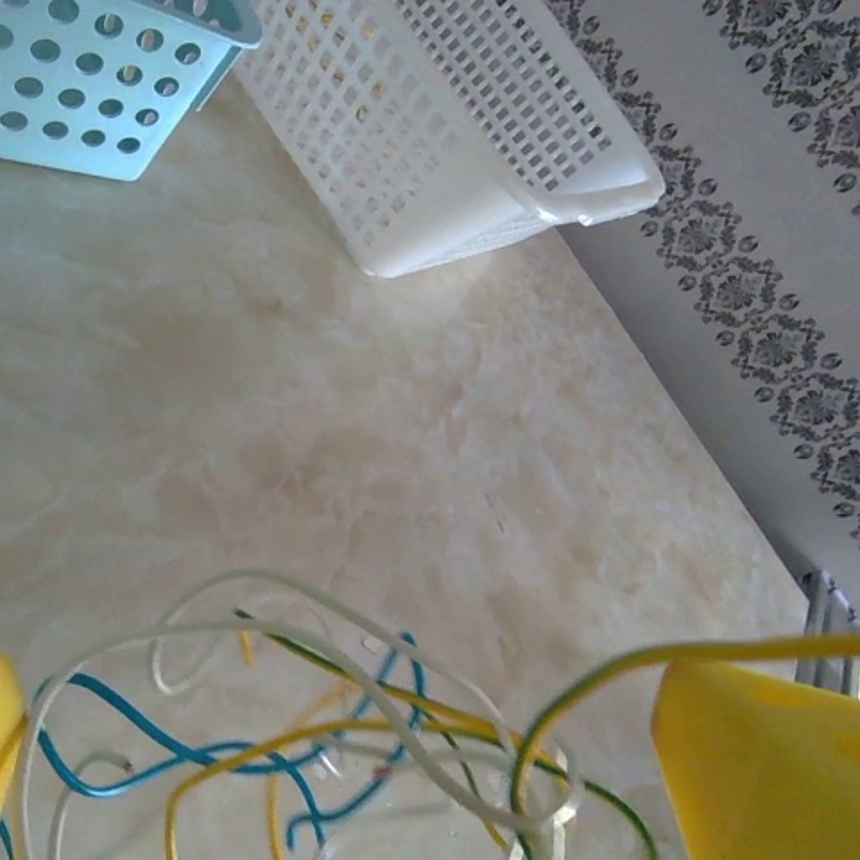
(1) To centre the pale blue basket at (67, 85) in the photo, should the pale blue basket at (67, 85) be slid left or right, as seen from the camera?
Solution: right
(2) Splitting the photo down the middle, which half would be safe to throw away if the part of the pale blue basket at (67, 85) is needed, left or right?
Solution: right
